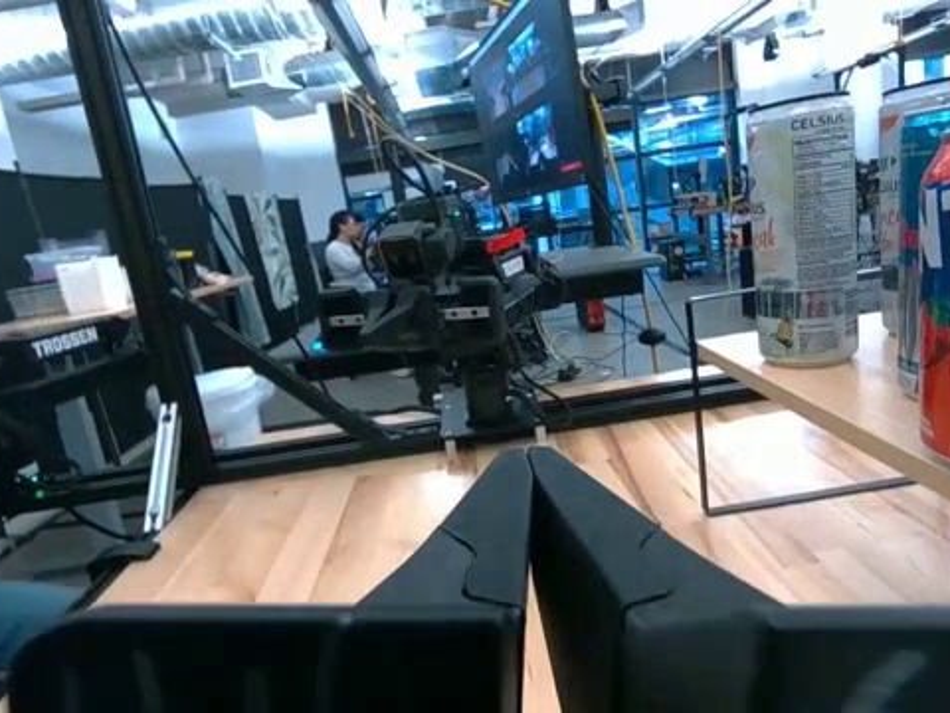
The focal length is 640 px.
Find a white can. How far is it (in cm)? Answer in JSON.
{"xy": [800, 129], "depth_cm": 36.1}
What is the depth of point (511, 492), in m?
0.09
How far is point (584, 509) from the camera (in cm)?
8.0
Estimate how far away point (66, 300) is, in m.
2.44
